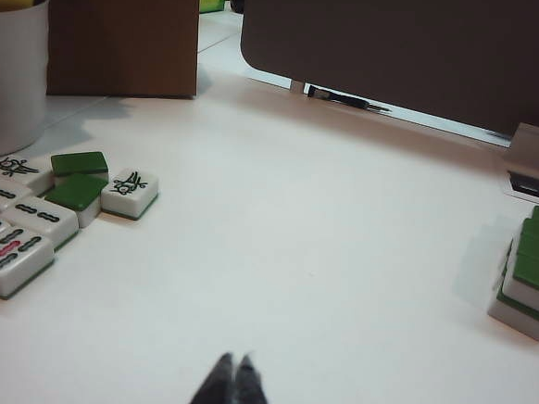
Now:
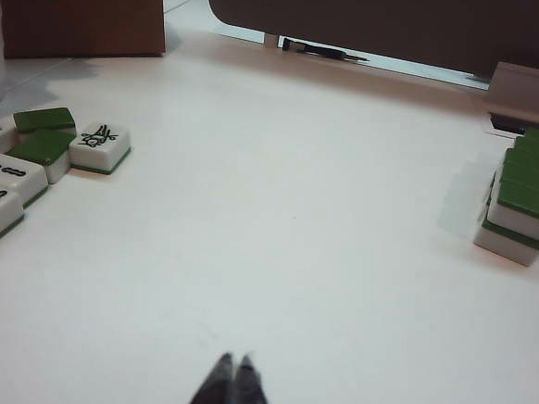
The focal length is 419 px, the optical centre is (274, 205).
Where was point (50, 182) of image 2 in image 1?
[80, 226]
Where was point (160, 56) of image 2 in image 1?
[191, 98]
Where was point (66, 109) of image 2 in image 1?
[100, 154]
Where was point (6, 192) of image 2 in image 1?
[40, 238]
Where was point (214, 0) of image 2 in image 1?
[244, 44]
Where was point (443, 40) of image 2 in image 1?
[465, 97]
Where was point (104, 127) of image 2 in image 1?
[135, 174]
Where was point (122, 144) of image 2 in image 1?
[151, 191]
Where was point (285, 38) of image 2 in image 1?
[311, 85]
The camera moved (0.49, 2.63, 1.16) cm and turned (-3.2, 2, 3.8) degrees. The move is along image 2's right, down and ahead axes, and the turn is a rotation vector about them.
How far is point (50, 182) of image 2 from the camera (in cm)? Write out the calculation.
Same point in image 1: (80, 226)
Lens distortion: small
Corrected for the turn = (80, 226) rotated by (3.2, -2, -3.8) degrees = (63, 216)
Shift in y = 216 - 182 = 34 px
Pixels from centre = 216 - 205 = 11 px
Depth = (focal length * move down - pixels from centre * move ahead) / shift = (419 * 2.63 - 11 * 1.16) / 34 = (1101.97 - 12.76) / 34 = 1089.21 / 34 = 32.0 cm
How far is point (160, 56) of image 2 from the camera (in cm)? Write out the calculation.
Same point in image 1: (191, 98)
Lens distortion: small
Corrected for the turn = (191, 98) rotated by (3.2, -2, -3.8) degrees = (166, 78)
Shift in y = 78 - 56 = 22 px
Pixels from centre = 78 - 205 = -127 px
Depth = (focal length * move down - pixels from centre * move ahead) / shift = (419 * 2.63 - (-127) * 1.16) / 22 = (1101.97 - (-147.32)) / 22 = 1249.29 / 22 = 56.8 cm
